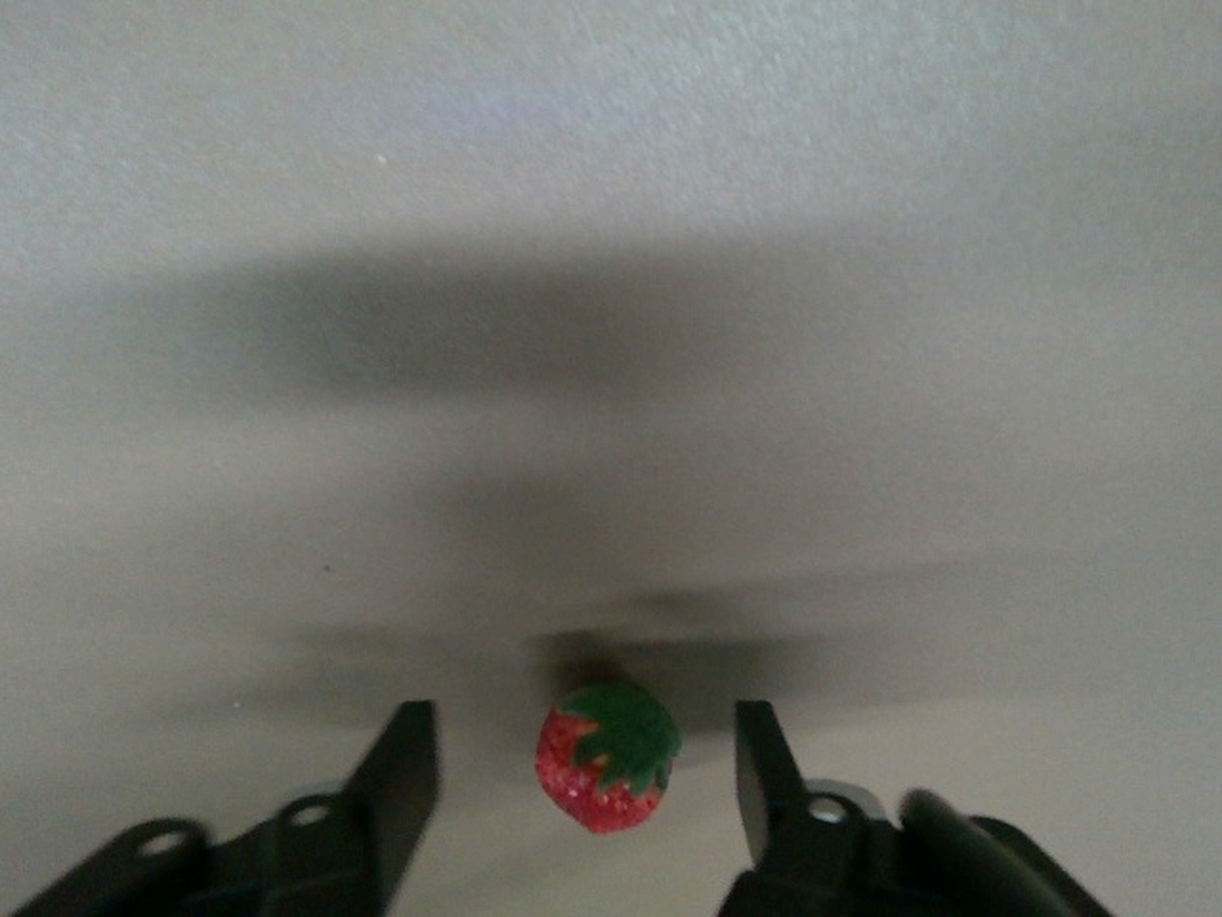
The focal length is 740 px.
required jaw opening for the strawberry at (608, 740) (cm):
3.1
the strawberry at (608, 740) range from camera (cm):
16.0
